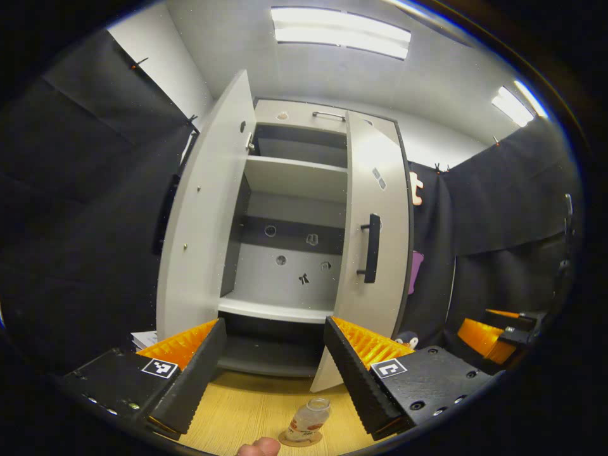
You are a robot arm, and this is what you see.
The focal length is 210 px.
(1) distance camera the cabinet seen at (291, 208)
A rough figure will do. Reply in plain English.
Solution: 72 cm.
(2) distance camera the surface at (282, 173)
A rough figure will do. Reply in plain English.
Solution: 57 cm.
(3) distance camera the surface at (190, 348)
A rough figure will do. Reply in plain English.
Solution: 8 cm.
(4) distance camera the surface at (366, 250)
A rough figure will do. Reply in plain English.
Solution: 41 cm.
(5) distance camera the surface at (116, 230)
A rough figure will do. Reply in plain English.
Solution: 53 cm.
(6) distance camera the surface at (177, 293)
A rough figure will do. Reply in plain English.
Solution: 21 cm.
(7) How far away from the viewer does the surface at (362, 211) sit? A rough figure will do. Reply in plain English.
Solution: Its depth is about 42 cm.
